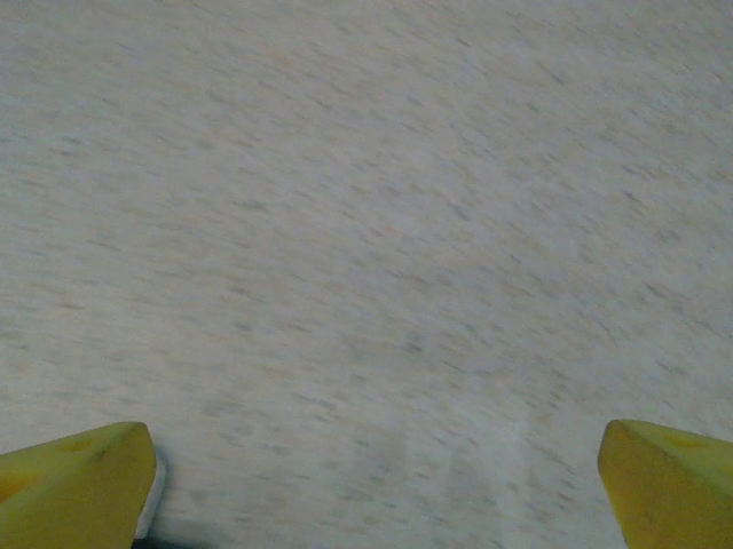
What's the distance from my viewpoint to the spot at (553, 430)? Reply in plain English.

18cm from the camera.

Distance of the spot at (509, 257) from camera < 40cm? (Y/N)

Y.

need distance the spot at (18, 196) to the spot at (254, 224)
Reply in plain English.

I get 12cm.

